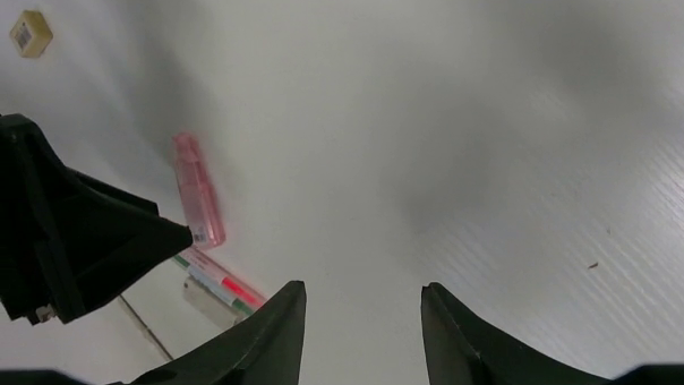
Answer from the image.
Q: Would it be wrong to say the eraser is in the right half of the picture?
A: Yes
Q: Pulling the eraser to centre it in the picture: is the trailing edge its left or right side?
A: Left
